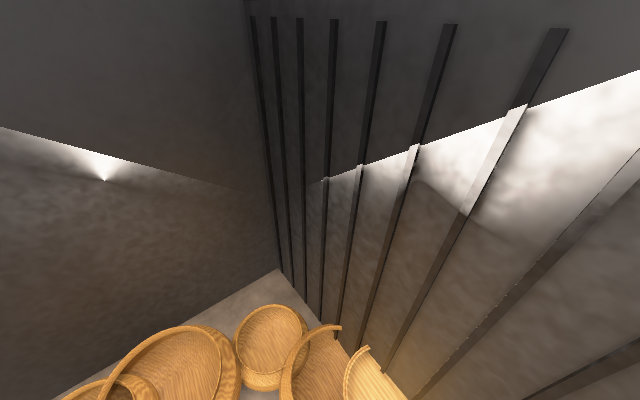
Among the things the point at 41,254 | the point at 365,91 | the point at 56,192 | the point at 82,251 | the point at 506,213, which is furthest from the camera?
the point at 82,251

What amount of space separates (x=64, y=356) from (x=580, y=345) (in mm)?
2966

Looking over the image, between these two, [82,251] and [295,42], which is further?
[82,251]

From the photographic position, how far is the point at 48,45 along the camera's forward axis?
1043 millimetres

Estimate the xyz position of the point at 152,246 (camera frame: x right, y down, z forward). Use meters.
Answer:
(-1.254, 0.348, 1.791)

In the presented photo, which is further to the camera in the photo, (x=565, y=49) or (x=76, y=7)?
(x=76, y=7)

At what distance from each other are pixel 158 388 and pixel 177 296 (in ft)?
2.283

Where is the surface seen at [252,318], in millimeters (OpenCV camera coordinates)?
(-661, 1161, 2342)

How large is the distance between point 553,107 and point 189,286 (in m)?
2.603

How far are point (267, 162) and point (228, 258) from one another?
3.507 feet

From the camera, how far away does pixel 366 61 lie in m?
0.896

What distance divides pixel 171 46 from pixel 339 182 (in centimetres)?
117.5

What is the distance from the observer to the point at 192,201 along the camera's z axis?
5.950 feet

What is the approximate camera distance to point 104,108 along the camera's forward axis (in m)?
1.254

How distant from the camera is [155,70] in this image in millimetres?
1307

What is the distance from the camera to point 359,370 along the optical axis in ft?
5.596

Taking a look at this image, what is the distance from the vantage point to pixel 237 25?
144.1 cm

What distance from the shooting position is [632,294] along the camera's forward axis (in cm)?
56.2

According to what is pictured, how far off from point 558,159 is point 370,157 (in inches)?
23.73

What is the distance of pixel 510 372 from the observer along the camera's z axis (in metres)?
0.897

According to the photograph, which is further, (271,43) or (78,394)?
(78,394)

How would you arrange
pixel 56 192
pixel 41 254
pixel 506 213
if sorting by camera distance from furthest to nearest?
pixel 41 254 → pixel 56 192 → pixel 506 213

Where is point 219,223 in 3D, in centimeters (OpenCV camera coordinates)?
(-86.9, 20.3, 206.7)
